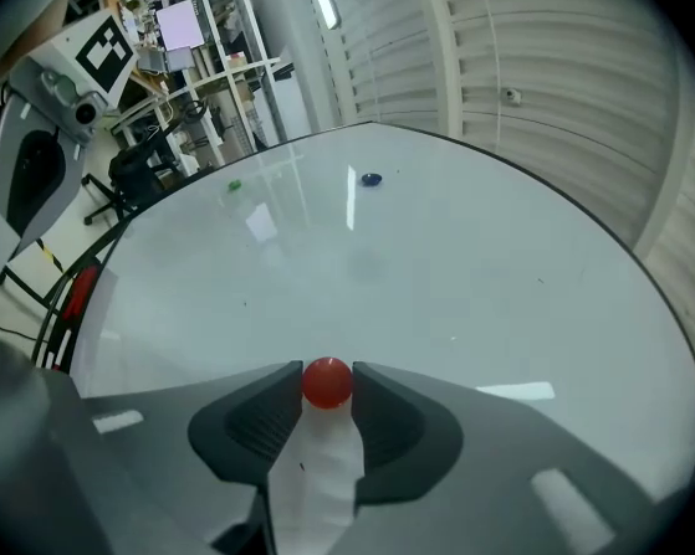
Depth estimate for the spot at <433, 343>, please. In mm, please.
Answer: Roughly 122 mm
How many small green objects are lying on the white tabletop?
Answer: There is one small green object on the tabletop.
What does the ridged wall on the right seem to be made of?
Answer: It seems to be made of corrugated metal sheets.
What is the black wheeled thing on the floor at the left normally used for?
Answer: It is an office chair, normally used for sitting at a desk.
Is the spot at <400, 195> nearer the camera than the spot at <333, 345> is?
Answer: No
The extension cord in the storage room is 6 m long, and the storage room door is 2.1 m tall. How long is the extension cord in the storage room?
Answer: The extension cord is 6 m long.
I want to know how far the spot at <328, 383> is from the camera. In mm, please.
Answer: Roughly 100 mm
